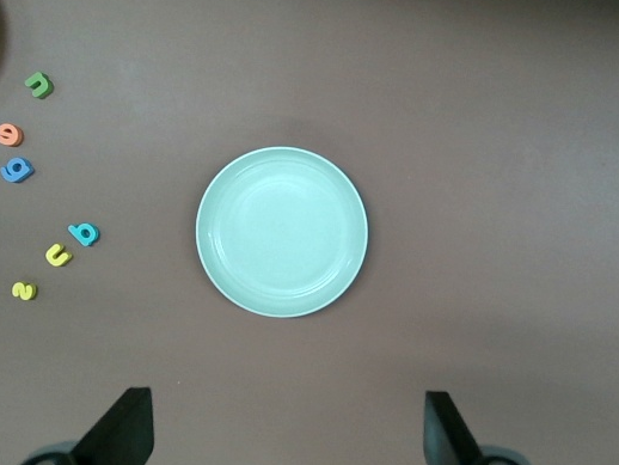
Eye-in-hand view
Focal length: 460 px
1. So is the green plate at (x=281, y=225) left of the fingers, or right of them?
Left.
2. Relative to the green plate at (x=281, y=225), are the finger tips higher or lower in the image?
Lower.
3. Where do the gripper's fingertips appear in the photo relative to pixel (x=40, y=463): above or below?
Above.
